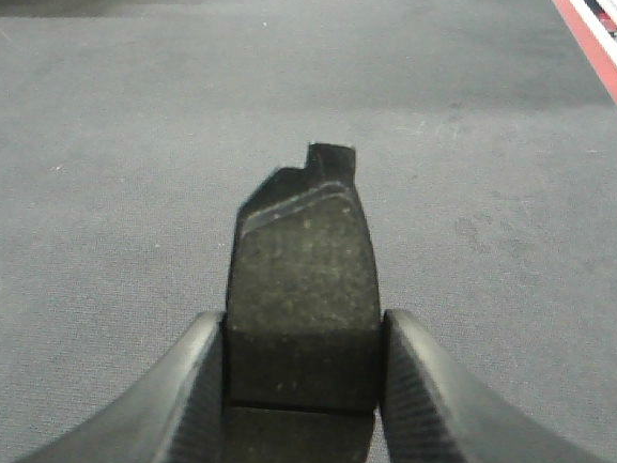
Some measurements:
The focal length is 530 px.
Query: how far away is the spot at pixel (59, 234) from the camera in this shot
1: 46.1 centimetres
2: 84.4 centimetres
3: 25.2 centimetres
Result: 1
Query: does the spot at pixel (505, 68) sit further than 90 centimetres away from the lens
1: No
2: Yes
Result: 1
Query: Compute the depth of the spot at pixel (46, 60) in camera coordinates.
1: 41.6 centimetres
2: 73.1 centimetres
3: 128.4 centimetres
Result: 2
